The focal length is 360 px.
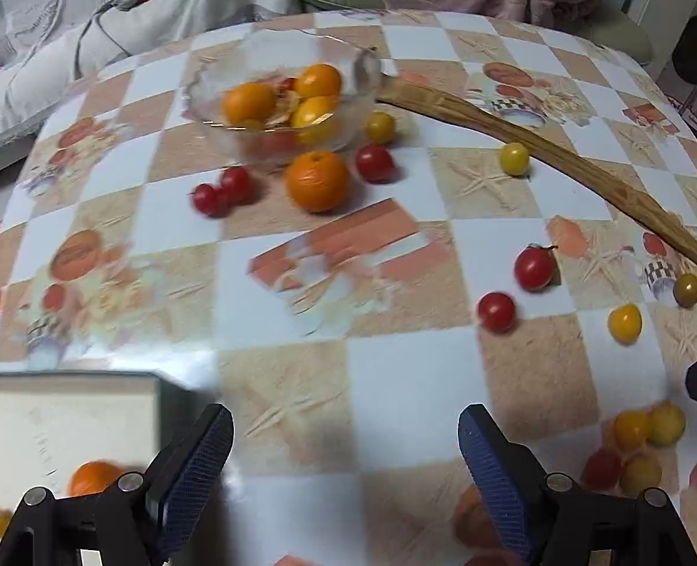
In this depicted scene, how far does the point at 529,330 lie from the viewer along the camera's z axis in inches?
6.84

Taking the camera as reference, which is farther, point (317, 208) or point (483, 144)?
point (483, 144)

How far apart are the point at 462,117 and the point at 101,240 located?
267mm

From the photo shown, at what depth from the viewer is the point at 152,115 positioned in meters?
0.26

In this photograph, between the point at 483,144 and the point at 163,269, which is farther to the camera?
the point at 483,144

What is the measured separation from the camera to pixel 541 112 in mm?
257

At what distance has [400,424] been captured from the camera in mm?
155

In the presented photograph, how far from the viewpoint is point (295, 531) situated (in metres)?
0.13

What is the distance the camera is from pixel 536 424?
0.15 metres

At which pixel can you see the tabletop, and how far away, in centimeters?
(401,381), 16.4 centimeters

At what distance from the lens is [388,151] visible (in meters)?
0.21

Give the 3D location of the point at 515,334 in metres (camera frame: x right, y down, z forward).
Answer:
(0.086, 0.025, 0.173)

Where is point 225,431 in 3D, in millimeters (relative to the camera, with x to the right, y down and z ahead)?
(-38, 44, 99)

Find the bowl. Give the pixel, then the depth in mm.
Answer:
(283,93), 227 mm

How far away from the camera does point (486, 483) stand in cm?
8.1

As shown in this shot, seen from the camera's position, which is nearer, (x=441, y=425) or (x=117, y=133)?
(x=441, y=425)

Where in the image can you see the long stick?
(577, 164)

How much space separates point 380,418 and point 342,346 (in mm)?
39

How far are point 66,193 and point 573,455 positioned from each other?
397mm

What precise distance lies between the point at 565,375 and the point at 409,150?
0.551 feet
